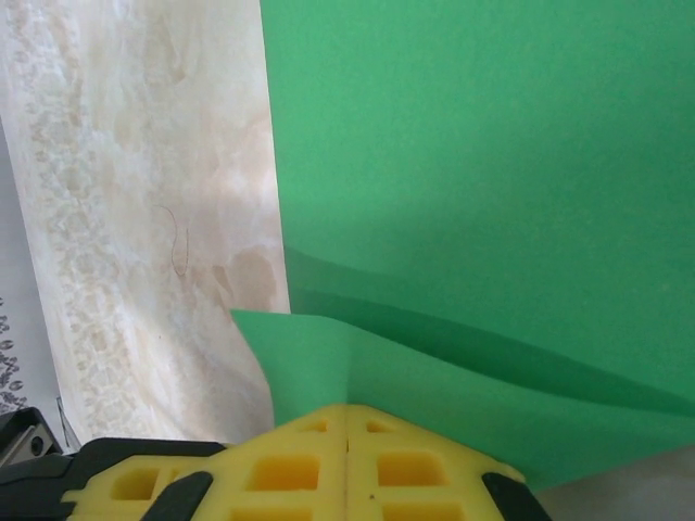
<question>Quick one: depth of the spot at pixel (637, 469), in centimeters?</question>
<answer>Estimated at 6.3 centimeters.</answer>
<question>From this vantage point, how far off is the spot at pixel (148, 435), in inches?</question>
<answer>That's 10.3 inches.</answer>
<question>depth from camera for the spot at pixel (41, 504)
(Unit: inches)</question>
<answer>About 3.9 inches from the camera.</answer>
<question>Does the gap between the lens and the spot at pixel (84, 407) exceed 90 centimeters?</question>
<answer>No.</answer>
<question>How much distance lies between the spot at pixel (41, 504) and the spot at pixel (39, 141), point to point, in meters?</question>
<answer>Just about 0.330 meters.</answer>
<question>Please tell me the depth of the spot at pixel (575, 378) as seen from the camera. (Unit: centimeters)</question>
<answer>It's 6.8 centimeters away.</answer>
